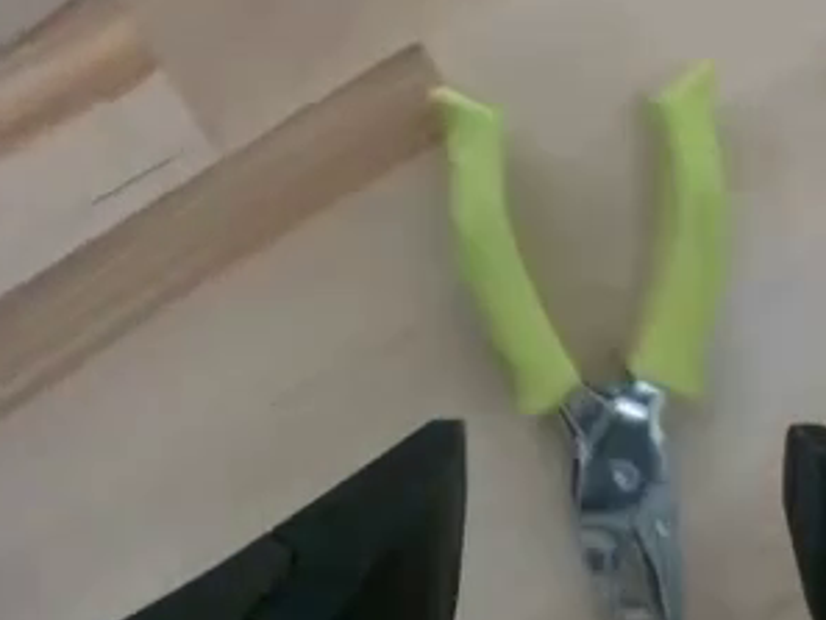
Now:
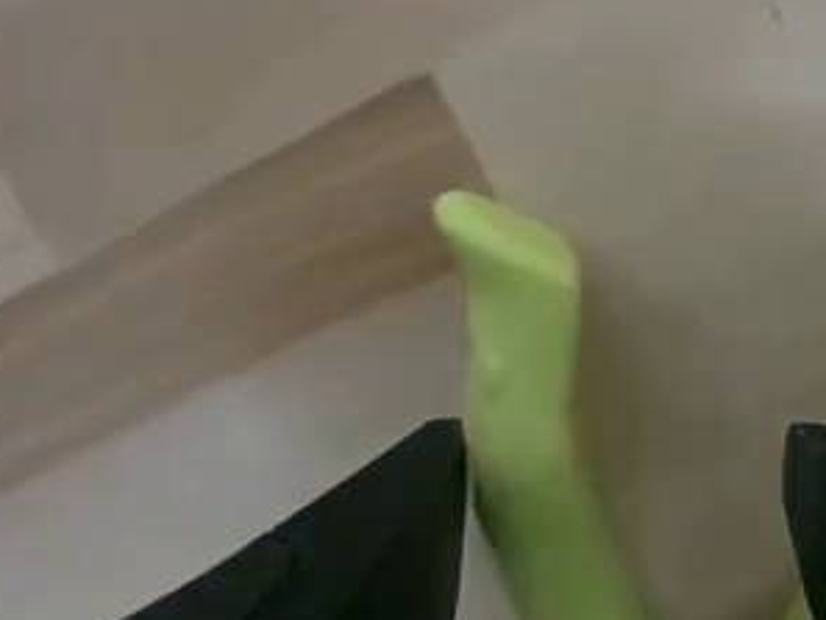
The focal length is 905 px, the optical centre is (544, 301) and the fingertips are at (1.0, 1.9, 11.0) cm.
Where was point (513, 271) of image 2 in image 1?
[472, 114]
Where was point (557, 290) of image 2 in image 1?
[493, 126]
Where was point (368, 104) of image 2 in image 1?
[388, 59]
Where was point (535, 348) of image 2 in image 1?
[484, 158]
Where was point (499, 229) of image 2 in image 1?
[463, 97]
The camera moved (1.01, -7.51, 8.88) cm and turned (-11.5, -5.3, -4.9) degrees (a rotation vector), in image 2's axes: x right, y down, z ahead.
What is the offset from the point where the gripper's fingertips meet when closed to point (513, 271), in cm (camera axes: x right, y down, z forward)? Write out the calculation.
Same point in image 1: (472, 114)
Lens distortion: small
Without the rotation = (472, 114) rotated by (11.5, 5.3, 4.9) degrees = (579, -88)
Parallax in y = -88 - 271 = -359 px
Pixels from centre = -88 - 301 = -389 px
Depth = (focal length * move down - pixels from centre * move ahead) / parallax = (905 * (-7.51) - (-389) * 8.88) / (-359) = (-6796.55 - (-3454.32)) / (-359) = -3342.23 / (-359) = 9.3 cm
Right of the camera = (x - centre x) * depth / focal length = (513 - 544) * 9.3 / 905 = -0.3 cm
Down from the camera = (y - centre y) * depth / focal length = (271 - 301) * 9.3 / 905 = -0.3 cm
Offset = (right, down, depth) - fingertips = (-0.3, -0.3, 9.3) - (1.0, 1.9, 11.0) = (-1.3, -2.2, -1.7) cm
Is that point where the fingertips would close? no
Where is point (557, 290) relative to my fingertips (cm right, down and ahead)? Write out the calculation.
Same point in image 1: (493, 126)
Lens distortion: small
Without the rotation = (493, 126) rotated by (11.5, 5.3, 4.9) degrees = (601, -73)
Parallax in y = -73 - 290 = -363 px
Pixels from centre = -73 - 301 = -374 px
Depth = (focal length * move down - pixels from centre * move ahead) / parallax = (905 * (-7.51) - (-374) * 8.88) / (-363) = (-6796.55 - (-3321.12)) / (-363) = -3475.43 / (-363) = 9.6 cm
Right of the camera = (x - centre x) * depth / focal length = (557 - 544) * 9.6 / 905 = 0.1 cm
Down from the camera = (y - centre y) * depth / focal length = (290 - 301) * 9.6 / 905 = -0.1 cm
Offset = (right, down, depth) - fingertips = (0.1, -0.1, 9.6) - (1.0, 1.9, 11.0) = (-0.9, -2.0, -1.4) cm
Is that point where the fingertips would close? no
